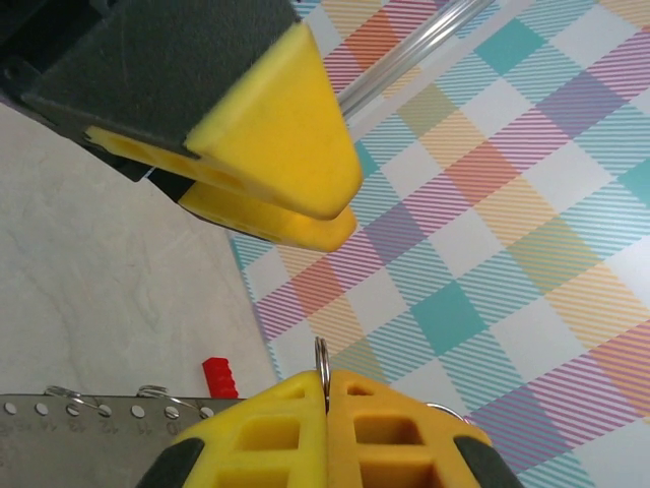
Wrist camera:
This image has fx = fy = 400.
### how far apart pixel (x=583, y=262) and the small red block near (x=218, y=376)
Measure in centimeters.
52.8 centimetres

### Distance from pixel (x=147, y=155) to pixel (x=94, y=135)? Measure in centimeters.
1.3 centimetres

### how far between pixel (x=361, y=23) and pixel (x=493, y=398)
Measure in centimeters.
65.7 centimetres

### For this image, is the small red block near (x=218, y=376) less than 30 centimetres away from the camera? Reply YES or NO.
NO

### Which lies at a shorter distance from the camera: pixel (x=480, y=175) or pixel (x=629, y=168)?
pixel (x=629, y=168)

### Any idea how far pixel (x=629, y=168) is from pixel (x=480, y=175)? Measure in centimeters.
19.9 centimetres

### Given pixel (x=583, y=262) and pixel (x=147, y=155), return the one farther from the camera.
pixel (x=583, y=262)

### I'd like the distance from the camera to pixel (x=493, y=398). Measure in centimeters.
55.4 centimetres

